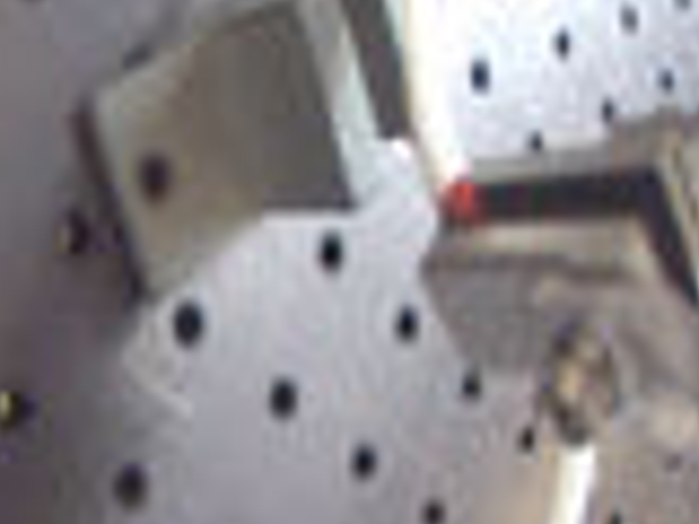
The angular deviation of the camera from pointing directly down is 41 deg.
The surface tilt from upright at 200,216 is 88 deg.
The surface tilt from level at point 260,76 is 89 deg.
